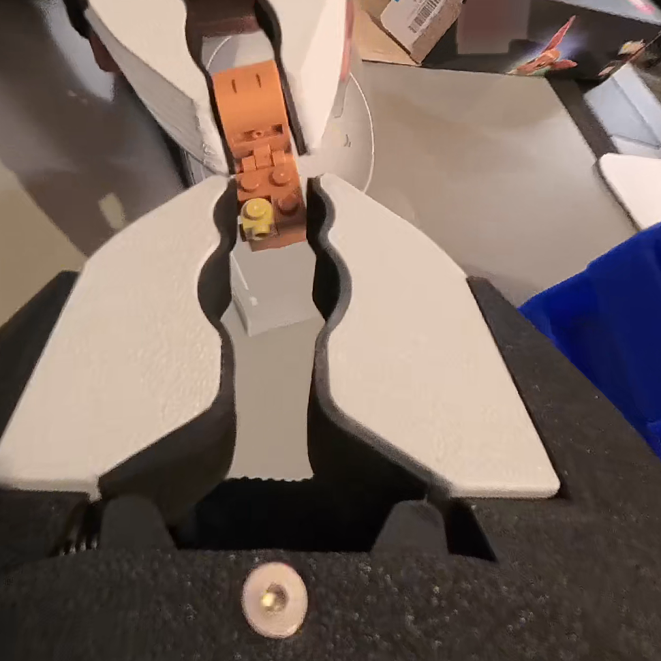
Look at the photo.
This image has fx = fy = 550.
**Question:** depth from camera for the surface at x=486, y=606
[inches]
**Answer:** 2.3 inches

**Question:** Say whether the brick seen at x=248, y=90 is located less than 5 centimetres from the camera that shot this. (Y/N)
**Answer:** N

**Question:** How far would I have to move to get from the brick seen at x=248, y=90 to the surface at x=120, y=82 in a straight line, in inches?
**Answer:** 6.3 inches

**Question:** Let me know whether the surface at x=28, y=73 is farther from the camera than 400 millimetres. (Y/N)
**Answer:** N

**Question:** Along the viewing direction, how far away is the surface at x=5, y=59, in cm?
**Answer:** 21.4 centimetres

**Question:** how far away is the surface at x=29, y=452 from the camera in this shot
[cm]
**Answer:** 6.7 centimetres

